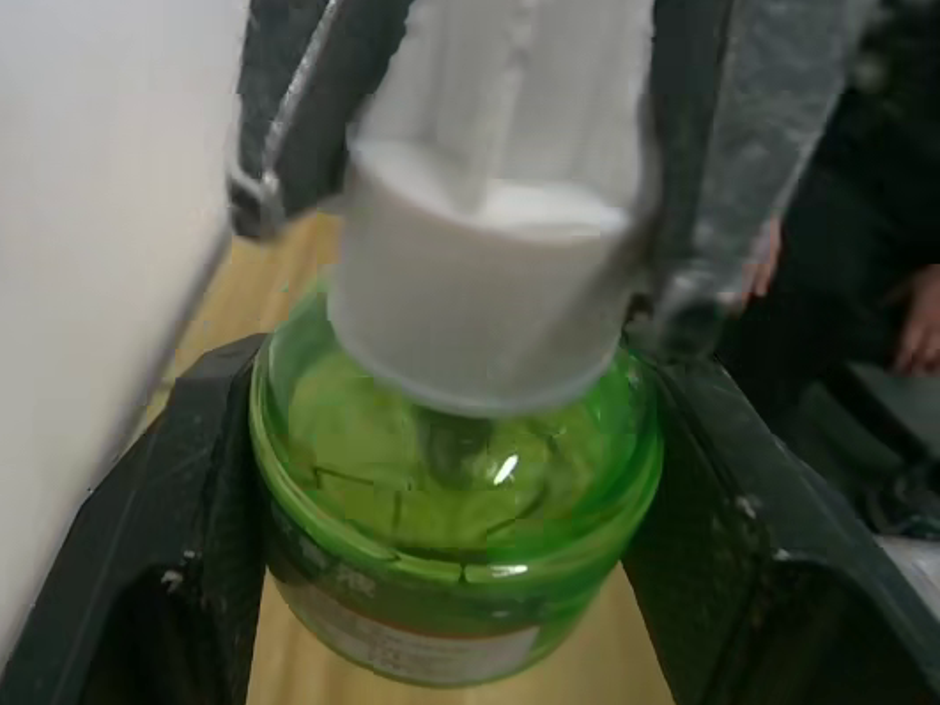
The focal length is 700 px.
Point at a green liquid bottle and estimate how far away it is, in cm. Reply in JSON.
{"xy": [452, 512], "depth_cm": 6.2}
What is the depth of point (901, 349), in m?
0.86
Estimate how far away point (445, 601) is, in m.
0.06
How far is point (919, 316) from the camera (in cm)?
84.2
